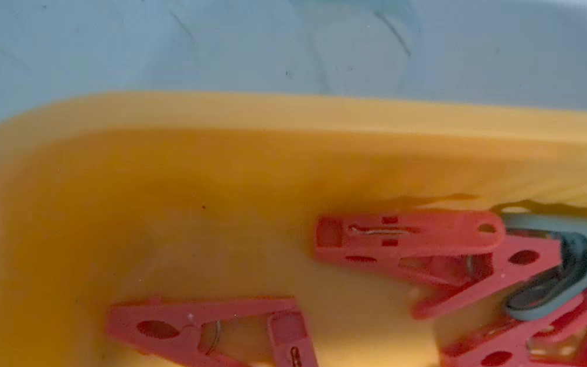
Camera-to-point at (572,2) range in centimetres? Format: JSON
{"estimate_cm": 15.4}
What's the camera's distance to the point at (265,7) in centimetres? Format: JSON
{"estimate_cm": 14.1}
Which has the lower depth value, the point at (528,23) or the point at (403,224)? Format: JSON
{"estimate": "point at (403,224)"}
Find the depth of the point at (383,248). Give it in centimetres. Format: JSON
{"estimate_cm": 12.0}
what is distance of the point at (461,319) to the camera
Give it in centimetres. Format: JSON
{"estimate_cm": 13.3}
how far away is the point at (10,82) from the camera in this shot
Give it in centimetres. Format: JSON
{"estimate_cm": 13.0}
